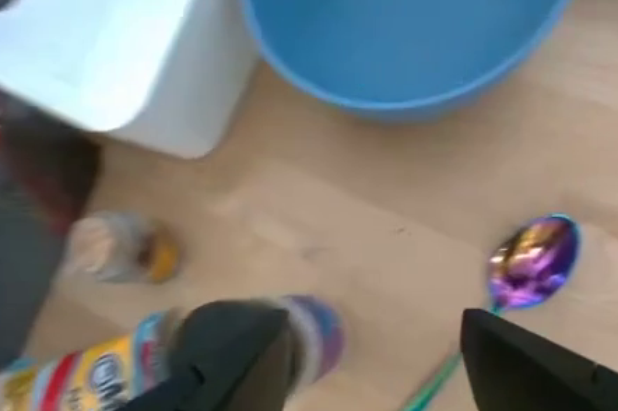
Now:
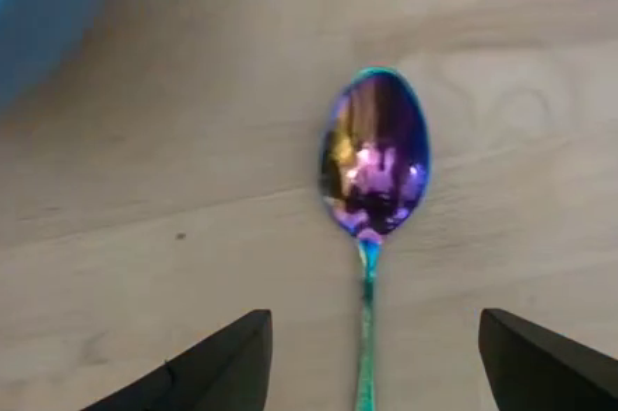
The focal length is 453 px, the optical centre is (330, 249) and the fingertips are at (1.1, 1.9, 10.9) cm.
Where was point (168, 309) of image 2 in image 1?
[364, 262]
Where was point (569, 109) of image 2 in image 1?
out of view
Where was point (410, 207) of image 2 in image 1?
[538, 297]
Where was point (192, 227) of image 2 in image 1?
[410, 231]
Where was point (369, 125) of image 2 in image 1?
[545, 239]
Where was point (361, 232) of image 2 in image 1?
[499, 291]
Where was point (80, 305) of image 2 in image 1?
[324, 228]
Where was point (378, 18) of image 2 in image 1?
[585, 193]
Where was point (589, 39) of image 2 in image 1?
out of view
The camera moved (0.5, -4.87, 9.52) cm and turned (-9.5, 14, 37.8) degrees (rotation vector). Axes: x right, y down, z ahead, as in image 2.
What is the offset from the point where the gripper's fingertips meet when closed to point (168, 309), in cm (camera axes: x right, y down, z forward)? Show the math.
Match in image 1: (364, 262)
Lens distortion: small
Without the rotation = (364, 262) rotated by (9.5, -14, -37.8) degrees = (236, 203)
Parallax in y = 203 - 309 = -106 px
Pixels from centre = 203 - 249 = -46 px
Depth = (focal length · move down - pixels from centre · move ahead) / parallax = (453 · (-4.87) - (-46) · 9.52) / (-106) = (-2206.11 - (-437.92)) / (-106) = -1768.19 / (-106) = 16.7 cm
Right of the camera = (x - centre x) · depth / focal length = (168 - 330) · 16.7 / 453 = -6.0 cm
Down from the camera = (y - centre y) · depth / focal length = (309 - 249) · 16.7 / 453 = 2.2 cm
Offset = (right, down, depth) - fingertips = (-6.0, 2.2, 16.7) - (1.1, 1.9, 10.9) = (-7.1, 0.3, 5.8) cm
If I closed now, would that point be between the fingertips? no
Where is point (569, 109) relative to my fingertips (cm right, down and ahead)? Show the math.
Match in image 1: out of view, so can't triangulate
Depth by eye ≈ 15.6 cm
Right of the camera = (x - centre x) · depth / focal length = (569 - 330) · 15.6 / 453 = 8.2 cm
Down from the camera = (y - centre y) · depth / focal length = (109 - 249) · 15.6 / 453 = -4.8 cm
Offset = (right, down, depth) - fingertips = (8.2, -4.8, 15.6) - (1.1, 1.9, 10.9) = (7.1, -6.7, 4.7) cm
If I closed now, would that point be between the fingertips? no
